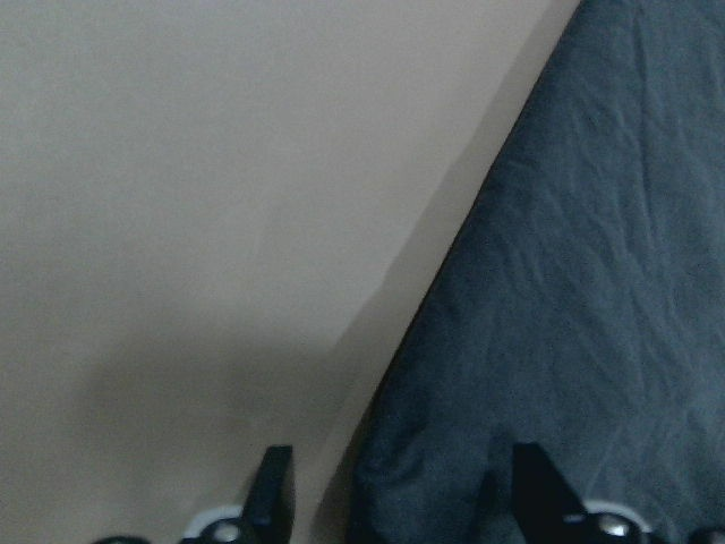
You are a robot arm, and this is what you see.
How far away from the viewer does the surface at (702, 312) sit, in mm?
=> 219 millimeters.
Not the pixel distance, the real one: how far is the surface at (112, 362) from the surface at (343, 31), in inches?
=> 4.8 inches.
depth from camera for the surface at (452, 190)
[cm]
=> 19.0 centimeters.
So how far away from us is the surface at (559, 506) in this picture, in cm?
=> 11.8 centimeters.
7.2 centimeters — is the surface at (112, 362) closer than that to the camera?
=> No.
